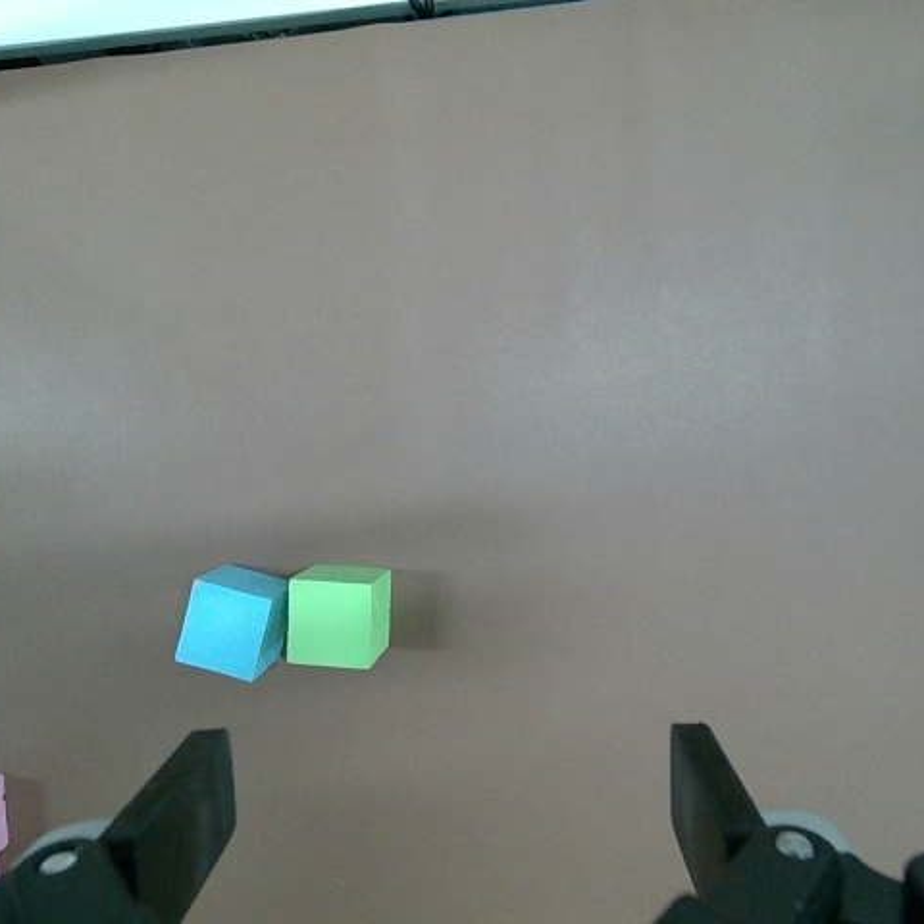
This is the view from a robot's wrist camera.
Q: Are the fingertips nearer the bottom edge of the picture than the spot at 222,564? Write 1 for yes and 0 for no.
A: 1.
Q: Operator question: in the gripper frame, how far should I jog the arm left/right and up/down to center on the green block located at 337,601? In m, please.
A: Left 0.101 m, down 0.076 m.
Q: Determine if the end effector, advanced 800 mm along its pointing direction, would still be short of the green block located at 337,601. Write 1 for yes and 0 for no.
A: 0
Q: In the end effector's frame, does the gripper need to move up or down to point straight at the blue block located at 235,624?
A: Down.
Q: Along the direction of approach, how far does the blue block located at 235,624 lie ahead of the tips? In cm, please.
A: About 35.2 cm.
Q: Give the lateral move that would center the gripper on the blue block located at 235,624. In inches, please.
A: Left 6.8 in.
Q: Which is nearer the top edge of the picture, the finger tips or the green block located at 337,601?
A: The green block located at 337,601.
